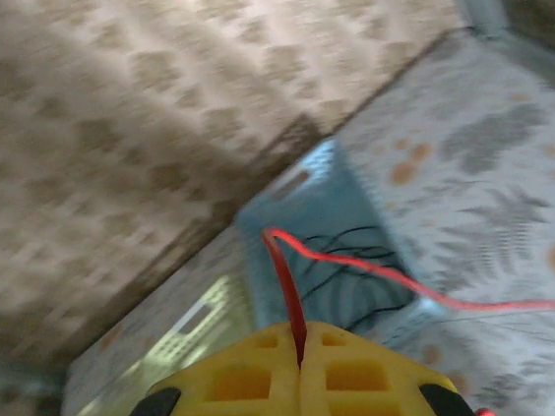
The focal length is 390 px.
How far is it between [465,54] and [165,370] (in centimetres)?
68.5

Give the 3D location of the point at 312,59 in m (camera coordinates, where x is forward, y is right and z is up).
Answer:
(0.603, 0.056, 0.237)

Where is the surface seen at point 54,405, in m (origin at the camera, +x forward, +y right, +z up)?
(0.955, -0.536, -0.476)

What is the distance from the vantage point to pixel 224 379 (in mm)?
73

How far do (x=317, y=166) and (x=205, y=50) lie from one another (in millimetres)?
238

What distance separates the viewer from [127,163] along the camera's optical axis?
649 mm

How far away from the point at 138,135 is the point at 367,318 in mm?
443

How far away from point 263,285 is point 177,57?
35.1 cm

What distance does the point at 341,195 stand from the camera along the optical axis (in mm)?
607

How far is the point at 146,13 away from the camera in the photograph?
0.504 m

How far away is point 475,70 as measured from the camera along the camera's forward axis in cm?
54.4

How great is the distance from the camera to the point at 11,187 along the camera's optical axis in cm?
62.6

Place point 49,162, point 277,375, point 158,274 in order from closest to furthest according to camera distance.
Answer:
point 277,375 → point 49,162 → point 158,274

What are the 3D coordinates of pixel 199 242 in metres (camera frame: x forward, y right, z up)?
(0.811, -0.162, -0.071)

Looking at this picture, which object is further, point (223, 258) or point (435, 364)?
point (223, 258)

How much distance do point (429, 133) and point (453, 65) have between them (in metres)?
0.125

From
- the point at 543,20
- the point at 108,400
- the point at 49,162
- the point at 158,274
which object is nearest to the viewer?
the point at 543,20

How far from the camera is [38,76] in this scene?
1.724 ft

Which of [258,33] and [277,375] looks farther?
[258,33]

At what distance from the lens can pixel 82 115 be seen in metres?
0.576

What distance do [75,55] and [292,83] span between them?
315 millimetres

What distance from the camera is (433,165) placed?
52.3cm

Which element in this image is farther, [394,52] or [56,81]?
[394,52]
